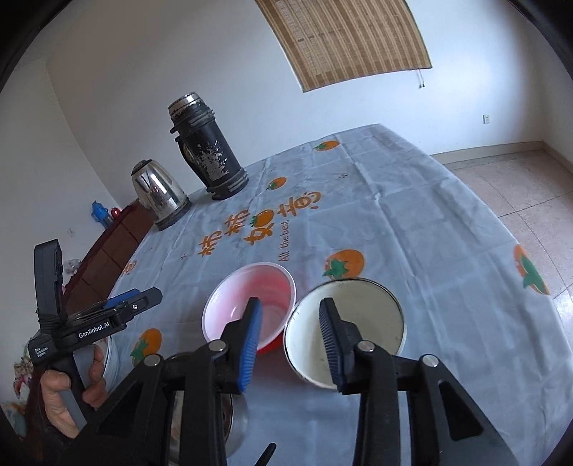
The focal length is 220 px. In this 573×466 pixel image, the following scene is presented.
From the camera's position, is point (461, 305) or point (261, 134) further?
point (261, 134)

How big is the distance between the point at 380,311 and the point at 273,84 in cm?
181.6

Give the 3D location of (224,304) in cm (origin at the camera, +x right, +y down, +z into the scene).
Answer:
(-8.0, 7.1, 25.7)

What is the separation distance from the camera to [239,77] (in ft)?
4.420

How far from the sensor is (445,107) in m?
1.282

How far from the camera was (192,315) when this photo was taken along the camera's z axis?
12.60 inches

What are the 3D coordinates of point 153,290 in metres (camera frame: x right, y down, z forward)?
(-0.146, 0.047, 0.201)

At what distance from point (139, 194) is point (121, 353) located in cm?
53.3

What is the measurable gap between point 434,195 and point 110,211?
10.247 feet

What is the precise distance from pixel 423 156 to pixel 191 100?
1.935 ft

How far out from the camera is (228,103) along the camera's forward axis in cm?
149.9

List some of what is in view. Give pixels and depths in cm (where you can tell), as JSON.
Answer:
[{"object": "red bowl", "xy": [274, 299], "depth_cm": 26.5}, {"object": "white enamel bowl", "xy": [358, 323]}]

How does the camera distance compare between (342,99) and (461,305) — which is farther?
(342,99)

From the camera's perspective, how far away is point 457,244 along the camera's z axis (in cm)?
22.0

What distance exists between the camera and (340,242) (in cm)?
31.1

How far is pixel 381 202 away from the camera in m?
0.338

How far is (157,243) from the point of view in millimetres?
625
